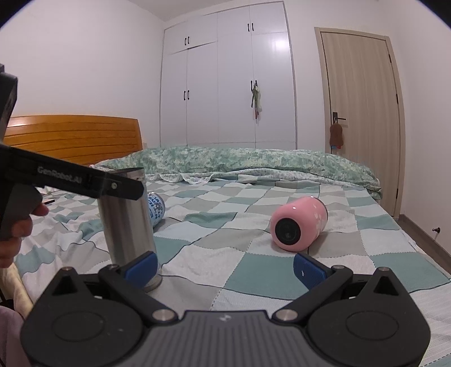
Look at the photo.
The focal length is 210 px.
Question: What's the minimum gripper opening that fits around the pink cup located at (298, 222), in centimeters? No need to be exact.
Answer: Roughly 8 centimeters.

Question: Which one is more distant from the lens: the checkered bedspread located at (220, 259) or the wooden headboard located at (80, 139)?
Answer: the wooden headboard

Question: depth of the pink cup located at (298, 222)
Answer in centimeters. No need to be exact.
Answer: The depth is 31 centimeters.

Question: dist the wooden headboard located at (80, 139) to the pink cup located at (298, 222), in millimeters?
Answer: Somewhere around 1907 millimeters.

